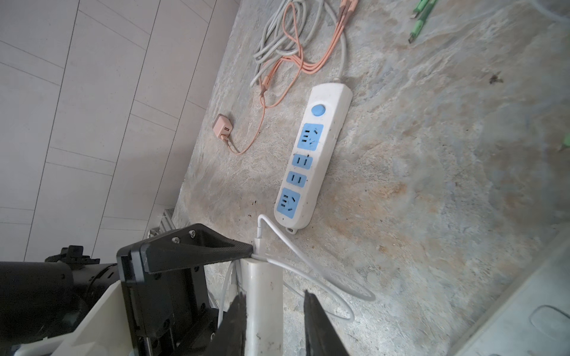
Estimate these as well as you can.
1. To approach the plug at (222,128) from the side facing the white power strip, do I come in from the left or right, in the camera view?
Right.
2. If a robot correctly reported which side of the white power strip the plug is on, what did it report, right or left?
Left.
3. Compared with the white power strip, does the plug need the focus ring turned more toward minimum focus?
No.
